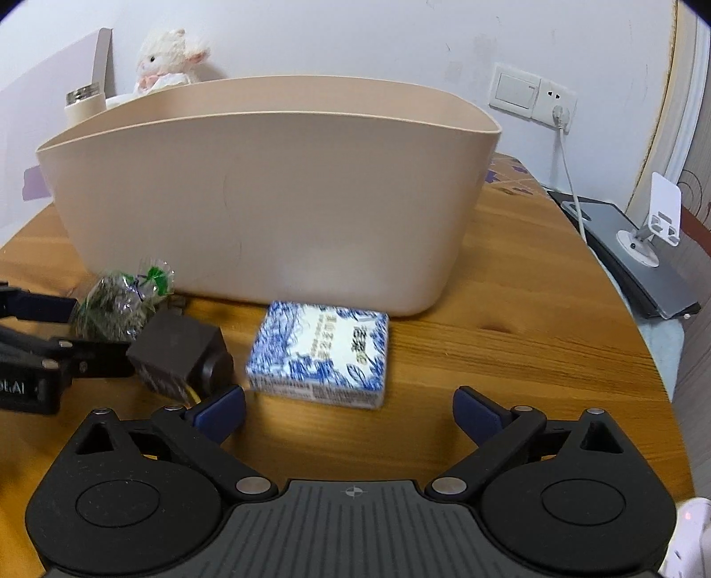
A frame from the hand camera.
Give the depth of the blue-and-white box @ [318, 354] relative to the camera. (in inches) It's 6.0 in away.
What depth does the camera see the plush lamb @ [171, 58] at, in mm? Roughly 370 mm.
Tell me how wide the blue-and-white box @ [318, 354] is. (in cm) Around 6.5 cm, I'd say.
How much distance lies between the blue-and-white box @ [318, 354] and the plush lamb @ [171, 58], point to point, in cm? 57.7 cm or so.
